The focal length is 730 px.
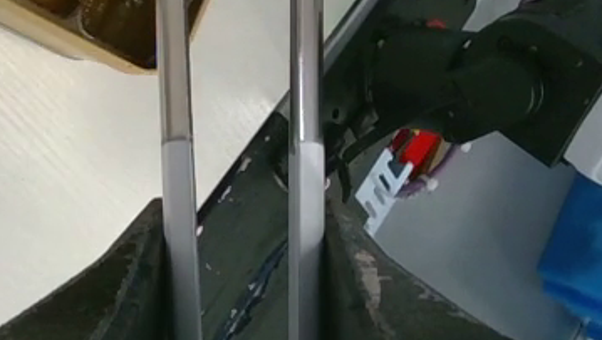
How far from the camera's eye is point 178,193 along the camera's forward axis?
4.77 inches

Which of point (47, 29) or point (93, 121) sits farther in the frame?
point (93, 121)

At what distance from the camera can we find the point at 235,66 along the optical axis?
37.5 cm

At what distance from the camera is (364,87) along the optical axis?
0.433m

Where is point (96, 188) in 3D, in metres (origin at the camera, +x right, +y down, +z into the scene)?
(-0.095, 0.008, 0.331)

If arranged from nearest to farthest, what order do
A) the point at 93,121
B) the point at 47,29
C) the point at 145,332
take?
1. the point at 145,332
2. the point at 47,29
3. the point at 93,121

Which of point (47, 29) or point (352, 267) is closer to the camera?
point (352, 267)

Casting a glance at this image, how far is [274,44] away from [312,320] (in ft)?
0.956

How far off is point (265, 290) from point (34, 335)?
0.351 m

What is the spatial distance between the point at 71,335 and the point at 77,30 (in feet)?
0.604

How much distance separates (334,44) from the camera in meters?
0.426

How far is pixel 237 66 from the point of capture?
1.233 ft

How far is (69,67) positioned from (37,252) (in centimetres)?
8.3

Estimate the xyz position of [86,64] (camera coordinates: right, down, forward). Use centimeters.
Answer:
(-9.5, -4.7, 31.2)

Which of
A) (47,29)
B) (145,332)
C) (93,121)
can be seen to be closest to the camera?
(145,332)

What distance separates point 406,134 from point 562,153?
0.500ft

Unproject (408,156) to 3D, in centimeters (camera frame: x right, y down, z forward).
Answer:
(7.2, -1.0, 50.3)

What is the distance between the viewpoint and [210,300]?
398 mm

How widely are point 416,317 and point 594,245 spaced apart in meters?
0.635

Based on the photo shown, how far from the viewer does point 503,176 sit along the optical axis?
611 millimetres

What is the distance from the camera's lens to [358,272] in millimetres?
100

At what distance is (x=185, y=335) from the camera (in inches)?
4.46
